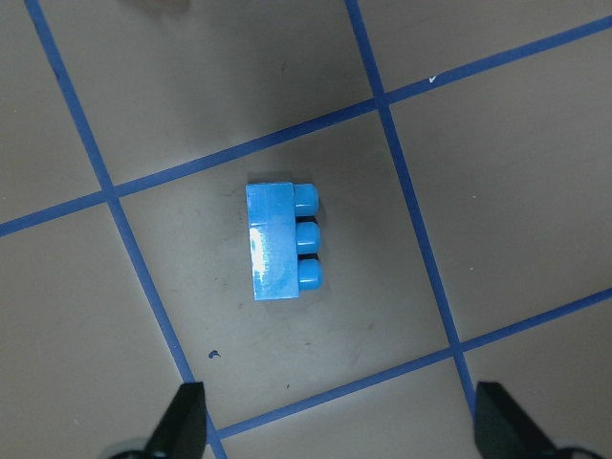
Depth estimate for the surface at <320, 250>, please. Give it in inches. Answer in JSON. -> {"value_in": 15.3}
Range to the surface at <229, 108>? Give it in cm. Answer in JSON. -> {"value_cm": 36.4}
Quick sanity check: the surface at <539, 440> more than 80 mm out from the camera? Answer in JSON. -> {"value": true}
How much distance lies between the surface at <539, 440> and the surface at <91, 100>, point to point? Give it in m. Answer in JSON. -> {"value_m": 0.371}
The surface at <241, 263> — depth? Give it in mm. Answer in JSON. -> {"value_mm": 384}
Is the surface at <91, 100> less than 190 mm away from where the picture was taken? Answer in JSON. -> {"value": false}
